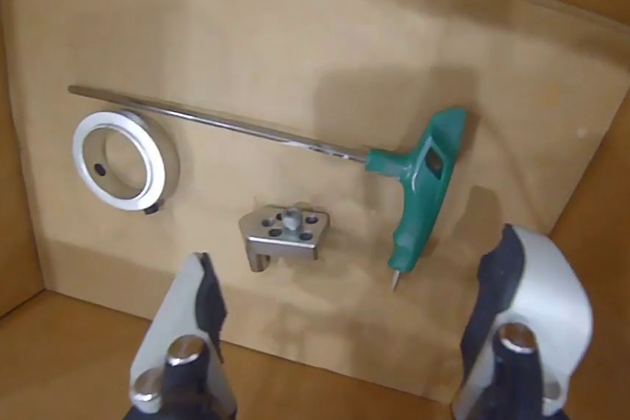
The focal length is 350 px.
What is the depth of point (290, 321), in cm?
21.8
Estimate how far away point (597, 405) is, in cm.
11.4
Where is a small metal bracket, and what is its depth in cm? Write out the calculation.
Position in the image: (284, 238)
Edges: (244, 242), (328, 224)
Apparent size = √((328 − 244)² + (242 − 224)²) = 86 px
Real size ≈ 4.1 cm
Distance from the camera = focal length × real size / apparent size = 350 × 4.1 / 86 = 16.7 cm
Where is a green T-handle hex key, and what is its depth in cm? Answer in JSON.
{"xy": [425, 184], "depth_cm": 14.9}
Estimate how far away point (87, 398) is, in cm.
17.6
